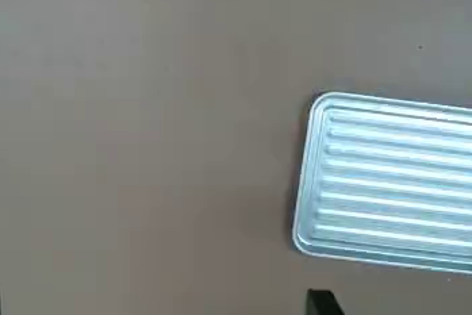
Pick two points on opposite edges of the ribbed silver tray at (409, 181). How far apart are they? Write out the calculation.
Real span ≈ 19.9 cm
Edge pixels: (399, 265), (418, 103)
Span in the image = √((418 - 399)² + (265 - 103)²) = 163 px
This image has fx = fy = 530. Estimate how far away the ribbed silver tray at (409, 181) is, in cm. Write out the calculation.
Depth = focal length × real span / span in the image = 530 × 19.9 / 163 = 64.7 cm
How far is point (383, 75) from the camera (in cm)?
62.2
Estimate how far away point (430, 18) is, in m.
0.614
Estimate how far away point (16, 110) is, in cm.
63.1
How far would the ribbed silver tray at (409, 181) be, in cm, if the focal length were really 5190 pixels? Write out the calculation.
Depth = focal length × real span / span in the image = 5190 × 19.9 / 163 = 633.6 cm
